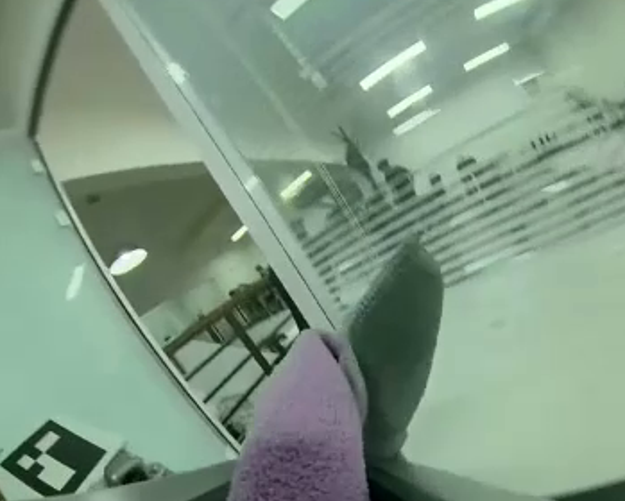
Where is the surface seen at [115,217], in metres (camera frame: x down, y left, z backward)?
(-0.350, 1.640, -2.038)

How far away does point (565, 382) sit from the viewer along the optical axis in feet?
0.52

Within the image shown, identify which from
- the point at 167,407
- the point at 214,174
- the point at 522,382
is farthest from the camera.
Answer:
the point at 167,407

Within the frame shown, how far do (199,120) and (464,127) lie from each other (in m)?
0.55

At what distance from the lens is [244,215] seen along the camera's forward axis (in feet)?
2.04

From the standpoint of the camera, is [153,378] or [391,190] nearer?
[391,190]

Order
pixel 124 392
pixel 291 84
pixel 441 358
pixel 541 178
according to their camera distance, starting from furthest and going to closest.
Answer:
pixel 124 392 > pixel 291 84 > pixel 541 178 > pixel 441 358

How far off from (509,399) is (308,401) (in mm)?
219

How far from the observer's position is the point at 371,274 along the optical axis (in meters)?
0.56

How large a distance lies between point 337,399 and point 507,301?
0.36 meters

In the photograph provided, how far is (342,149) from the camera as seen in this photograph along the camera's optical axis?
1.751ft

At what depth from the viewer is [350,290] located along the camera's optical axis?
23.40 inches

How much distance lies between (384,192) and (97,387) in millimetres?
1307

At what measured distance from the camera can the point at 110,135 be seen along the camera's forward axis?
1.67 metres

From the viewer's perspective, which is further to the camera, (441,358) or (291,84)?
(291,84)

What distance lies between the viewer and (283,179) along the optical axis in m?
0.60

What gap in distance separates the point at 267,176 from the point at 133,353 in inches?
41.82

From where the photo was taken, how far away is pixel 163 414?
1.03m

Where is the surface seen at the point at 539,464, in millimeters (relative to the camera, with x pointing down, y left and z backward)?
(135, -159, -112)

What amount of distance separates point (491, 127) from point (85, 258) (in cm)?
151.7

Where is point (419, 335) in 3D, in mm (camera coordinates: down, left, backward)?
(31, -41, -95)

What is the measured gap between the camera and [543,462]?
111 millimetres

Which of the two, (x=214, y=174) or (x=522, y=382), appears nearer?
(x=522, y=382)
